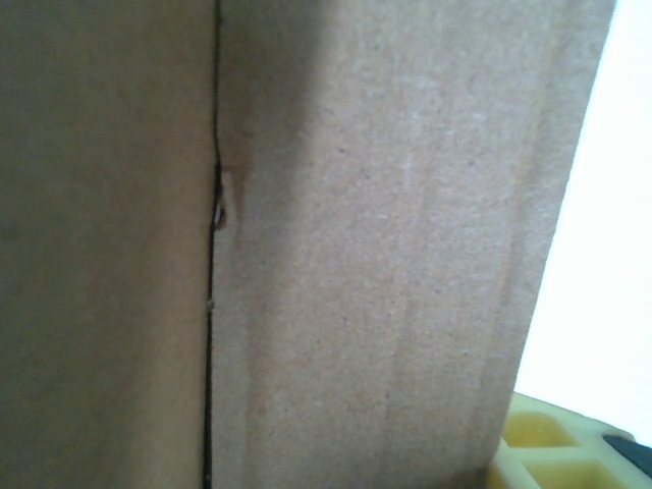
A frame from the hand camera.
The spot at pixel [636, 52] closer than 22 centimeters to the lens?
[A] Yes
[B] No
[A]

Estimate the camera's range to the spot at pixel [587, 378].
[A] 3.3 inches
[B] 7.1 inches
[B]

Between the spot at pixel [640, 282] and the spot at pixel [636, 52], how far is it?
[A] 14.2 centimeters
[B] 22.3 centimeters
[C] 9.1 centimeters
[C]

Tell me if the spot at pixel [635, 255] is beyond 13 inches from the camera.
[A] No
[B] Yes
[A]

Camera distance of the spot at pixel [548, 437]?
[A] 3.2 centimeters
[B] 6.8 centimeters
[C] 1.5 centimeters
[B]

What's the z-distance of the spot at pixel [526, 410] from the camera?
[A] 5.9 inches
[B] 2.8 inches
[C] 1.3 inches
[B]

